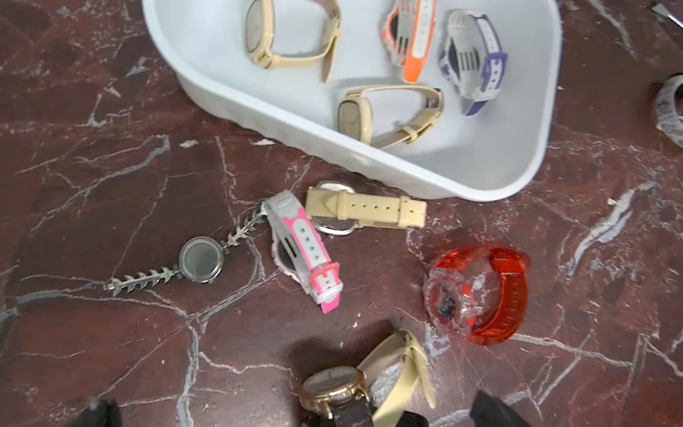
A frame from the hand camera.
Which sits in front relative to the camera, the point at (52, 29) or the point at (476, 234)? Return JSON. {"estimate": "point at (52, 29)"}
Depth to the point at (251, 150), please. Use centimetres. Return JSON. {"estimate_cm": 24.9}
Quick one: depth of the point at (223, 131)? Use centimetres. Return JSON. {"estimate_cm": 24.3}
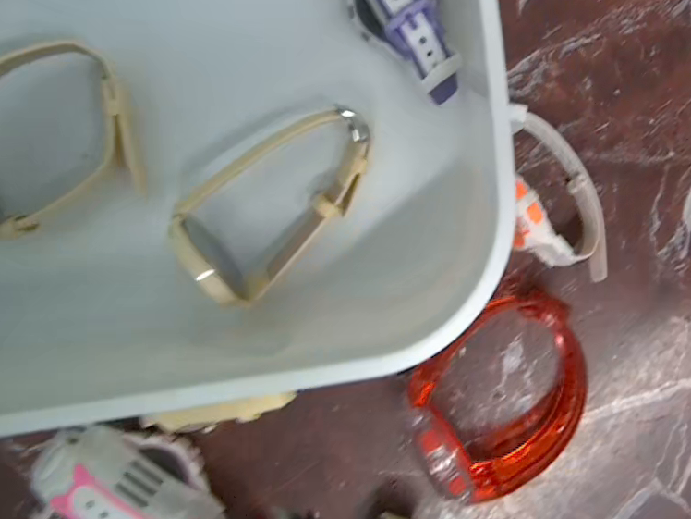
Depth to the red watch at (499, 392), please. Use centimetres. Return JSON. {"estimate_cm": 26.1}
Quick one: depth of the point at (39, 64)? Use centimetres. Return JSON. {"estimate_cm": 26.9}
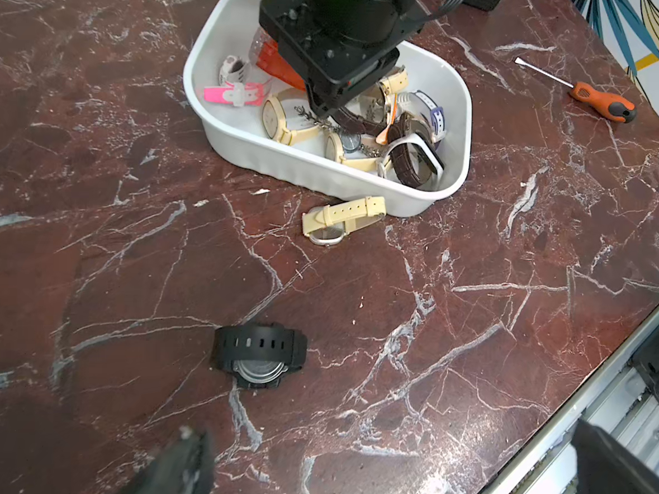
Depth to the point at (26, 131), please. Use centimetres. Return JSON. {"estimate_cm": 33.4}
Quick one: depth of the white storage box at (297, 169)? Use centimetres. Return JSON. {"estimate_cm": 32.3}
